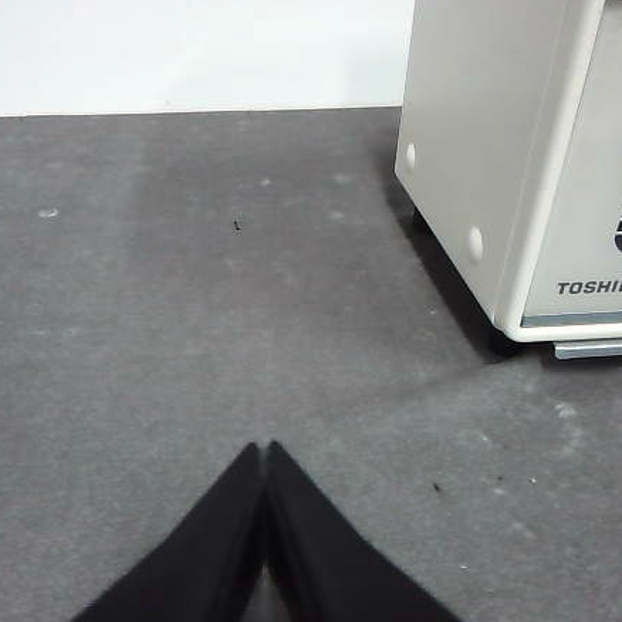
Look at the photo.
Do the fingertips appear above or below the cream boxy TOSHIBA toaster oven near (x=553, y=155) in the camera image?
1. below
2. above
1.
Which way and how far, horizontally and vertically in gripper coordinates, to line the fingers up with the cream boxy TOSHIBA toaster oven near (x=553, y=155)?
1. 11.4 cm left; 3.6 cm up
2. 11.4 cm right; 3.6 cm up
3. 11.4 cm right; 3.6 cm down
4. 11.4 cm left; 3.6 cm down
2.
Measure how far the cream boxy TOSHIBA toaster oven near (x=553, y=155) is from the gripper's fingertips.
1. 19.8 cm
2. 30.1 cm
1.
